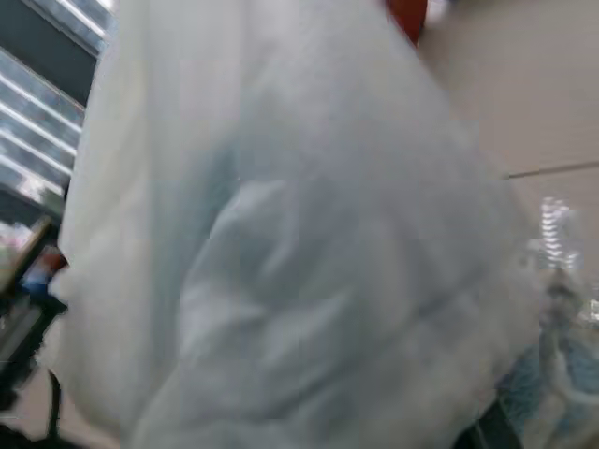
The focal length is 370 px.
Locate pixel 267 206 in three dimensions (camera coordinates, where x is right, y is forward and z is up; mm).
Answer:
(-4, 57, 3)

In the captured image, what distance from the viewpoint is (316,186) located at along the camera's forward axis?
0.06 meters

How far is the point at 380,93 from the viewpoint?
2.41 inches

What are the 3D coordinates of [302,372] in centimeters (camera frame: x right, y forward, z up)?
(0.1, 5.3, -2.1)

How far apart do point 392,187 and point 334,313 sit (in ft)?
0.07

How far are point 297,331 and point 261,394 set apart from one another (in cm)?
1.1

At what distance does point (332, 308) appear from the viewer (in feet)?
0.18

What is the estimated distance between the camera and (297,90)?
2.45 inches

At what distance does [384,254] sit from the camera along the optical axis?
5.7 cm

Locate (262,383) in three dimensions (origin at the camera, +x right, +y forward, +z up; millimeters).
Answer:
(-5, 55, -24)

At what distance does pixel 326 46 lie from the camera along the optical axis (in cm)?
6.4

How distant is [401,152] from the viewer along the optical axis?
0.06 meters

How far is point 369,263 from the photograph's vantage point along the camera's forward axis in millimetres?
56

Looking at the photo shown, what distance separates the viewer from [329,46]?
0.209 feet
